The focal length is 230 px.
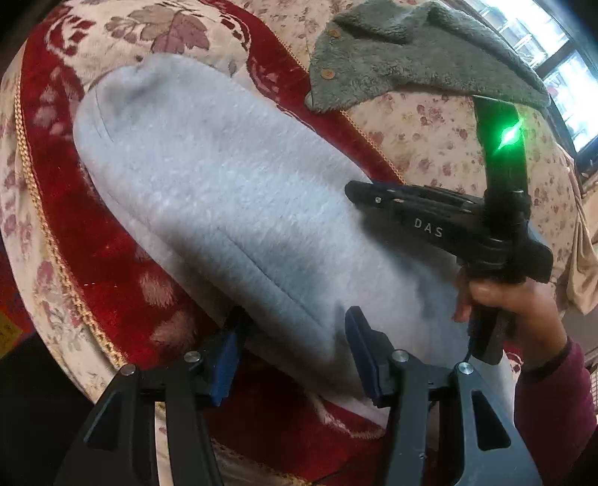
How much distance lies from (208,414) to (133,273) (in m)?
0.094

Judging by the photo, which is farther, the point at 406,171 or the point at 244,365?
the point at 406,171

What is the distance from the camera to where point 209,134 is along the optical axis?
5.70 inches

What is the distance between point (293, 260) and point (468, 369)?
0.114 metres

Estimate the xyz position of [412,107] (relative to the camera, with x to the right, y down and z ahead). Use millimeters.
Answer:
(245, -309, 376)

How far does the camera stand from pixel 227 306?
12.5 centimetres

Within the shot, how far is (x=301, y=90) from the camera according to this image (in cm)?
37.4

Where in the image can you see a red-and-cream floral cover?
(93,232)

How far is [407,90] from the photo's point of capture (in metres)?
0.369

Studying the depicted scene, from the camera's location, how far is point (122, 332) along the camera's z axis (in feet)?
0.317

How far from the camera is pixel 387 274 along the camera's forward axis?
18.9 cm

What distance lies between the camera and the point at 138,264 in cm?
11.4

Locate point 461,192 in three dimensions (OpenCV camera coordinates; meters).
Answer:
(0.364, -0.131, 0.404)

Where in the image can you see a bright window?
[576,86]

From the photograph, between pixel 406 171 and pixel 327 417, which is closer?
pixel 327 417

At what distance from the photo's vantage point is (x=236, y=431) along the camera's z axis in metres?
0.102

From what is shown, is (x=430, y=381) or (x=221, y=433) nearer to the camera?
(x=430, y=381)

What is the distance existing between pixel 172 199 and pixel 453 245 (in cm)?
16.1

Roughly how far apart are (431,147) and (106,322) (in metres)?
0.559
